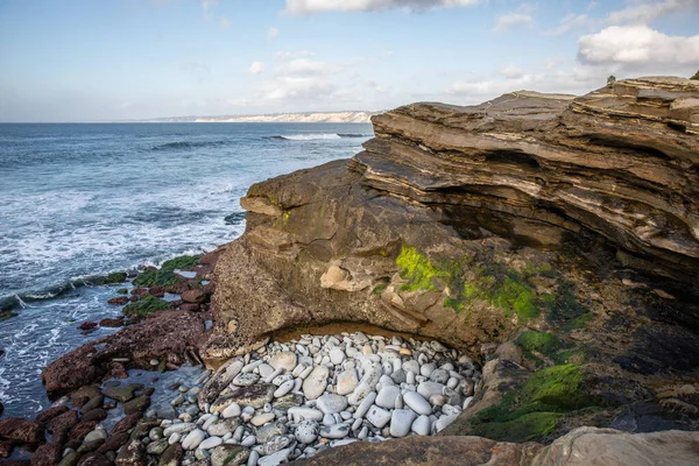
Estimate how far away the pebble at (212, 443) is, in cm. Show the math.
Edge pixels: (199, 448), (220, 437)
Real size ≈ 38.7 cm
Size in the image = √((220 - 199)² + (448 - 437)²) = 24 px
Focal length ≈ 450 px
Depth = focal length × real size / size in the image = 450 × 38.7 / 24 = 725.6 cm
